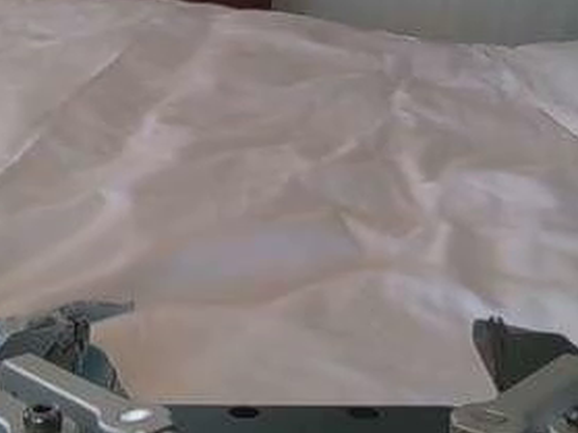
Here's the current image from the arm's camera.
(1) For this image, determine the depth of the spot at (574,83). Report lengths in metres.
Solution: Around 1.162m.
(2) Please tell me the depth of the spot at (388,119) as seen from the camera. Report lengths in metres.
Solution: Around 1.016m.
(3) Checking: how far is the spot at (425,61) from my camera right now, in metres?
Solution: Around 1.369m.
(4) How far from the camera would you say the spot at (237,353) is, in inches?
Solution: Around 20.1in.
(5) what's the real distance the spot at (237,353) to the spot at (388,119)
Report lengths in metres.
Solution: Around 0.568m.
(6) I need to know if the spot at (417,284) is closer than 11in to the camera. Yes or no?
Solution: No.
